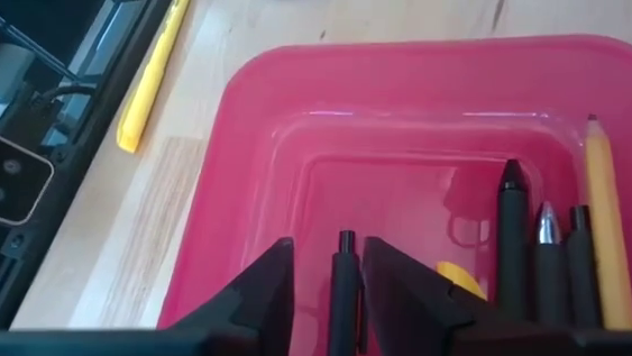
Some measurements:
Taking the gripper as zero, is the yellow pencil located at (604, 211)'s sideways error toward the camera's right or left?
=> right
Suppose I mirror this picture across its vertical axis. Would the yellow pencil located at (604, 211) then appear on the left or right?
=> left
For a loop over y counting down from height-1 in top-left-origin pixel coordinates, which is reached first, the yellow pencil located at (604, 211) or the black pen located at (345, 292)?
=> the black pen
